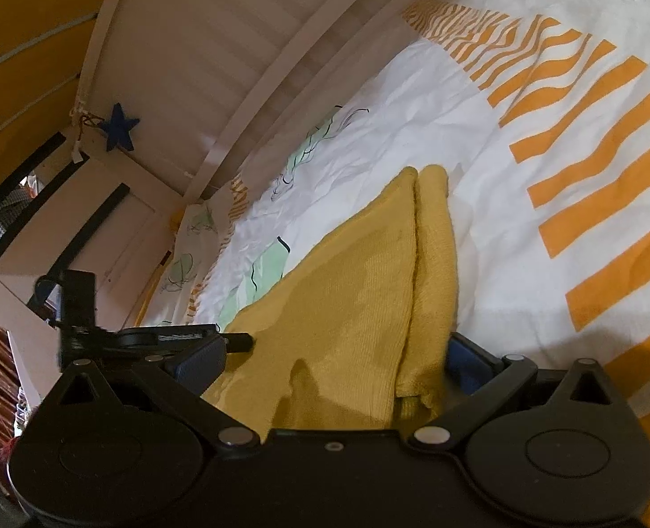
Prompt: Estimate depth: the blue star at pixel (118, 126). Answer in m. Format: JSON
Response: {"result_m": 1.207}

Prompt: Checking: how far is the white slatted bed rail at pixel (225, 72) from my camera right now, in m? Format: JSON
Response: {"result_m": 1.017}

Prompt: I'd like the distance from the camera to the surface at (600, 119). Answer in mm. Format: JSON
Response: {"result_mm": 101}

